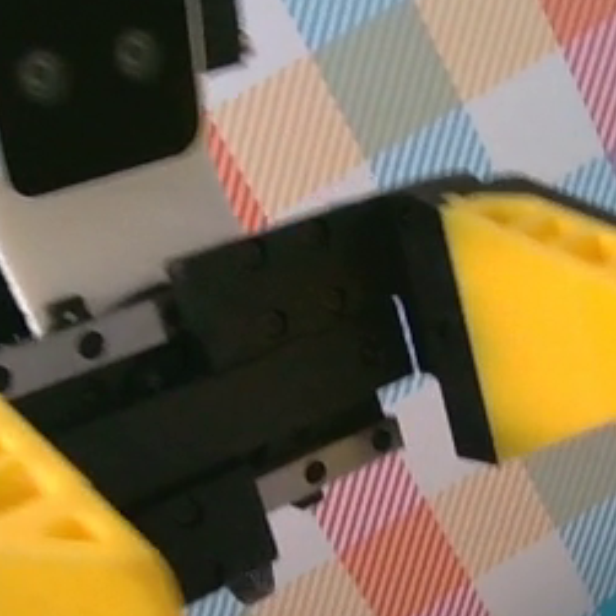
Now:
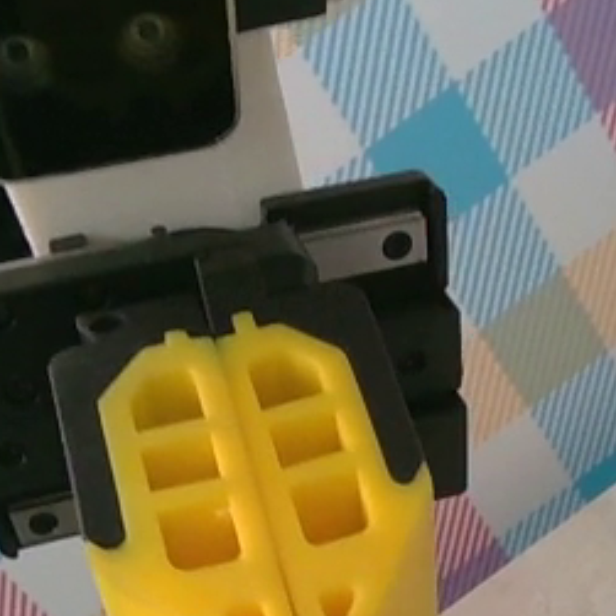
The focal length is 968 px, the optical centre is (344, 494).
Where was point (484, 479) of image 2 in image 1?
[505, 596]
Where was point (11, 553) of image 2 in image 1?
moved
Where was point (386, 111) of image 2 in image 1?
hidden
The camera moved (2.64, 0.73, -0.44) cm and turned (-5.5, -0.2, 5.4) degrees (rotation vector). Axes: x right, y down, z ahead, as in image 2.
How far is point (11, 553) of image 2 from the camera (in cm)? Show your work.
In image 1: it moved, so can't triangulate
Depth by eye ≈ 19.6 cm
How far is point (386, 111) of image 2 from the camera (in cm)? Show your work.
In image 1: hidden, so can't triangulate
Depth by eye ≈ 73.7 cm
